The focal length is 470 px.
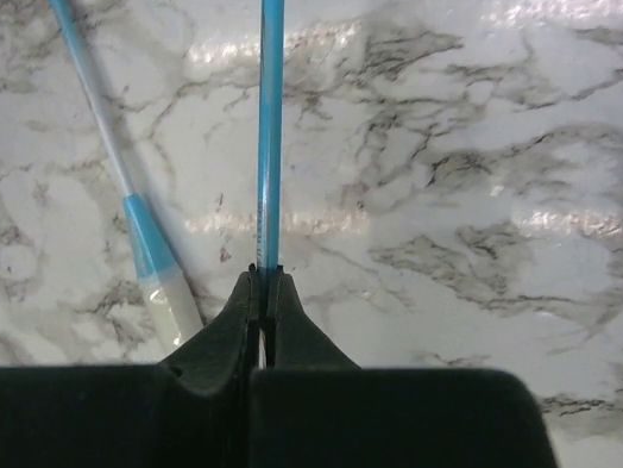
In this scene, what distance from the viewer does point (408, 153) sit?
0.682 ft

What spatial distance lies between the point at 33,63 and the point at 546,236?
0.921 ft

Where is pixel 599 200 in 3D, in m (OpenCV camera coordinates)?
(0.116, -0.013, 0.191)

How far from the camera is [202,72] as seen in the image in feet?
0.740

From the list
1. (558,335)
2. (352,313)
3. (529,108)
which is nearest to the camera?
(529,108)

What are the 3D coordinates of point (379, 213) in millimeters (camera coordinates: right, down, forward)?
(32, -10, 220)

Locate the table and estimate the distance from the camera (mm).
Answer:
(474, 172), 202 mm

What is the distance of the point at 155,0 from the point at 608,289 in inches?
9.62

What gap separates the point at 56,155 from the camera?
269 mm

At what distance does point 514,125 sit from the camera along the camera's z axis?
19.2 centimetres

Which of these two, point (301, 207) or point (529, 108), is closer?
point (529, 108)

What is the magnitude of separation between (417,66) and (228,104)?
91mm

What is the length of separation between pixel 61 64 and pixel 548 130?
24.7 centimetres

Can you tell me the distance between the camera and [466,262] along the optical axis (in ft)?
0.706

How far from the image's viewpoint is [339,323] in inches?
9.63

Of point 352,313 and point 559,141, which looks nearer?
point 559,141

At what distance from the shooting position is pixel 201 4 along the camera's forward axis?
0.706ft

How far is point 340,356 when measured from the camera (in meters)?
0.083
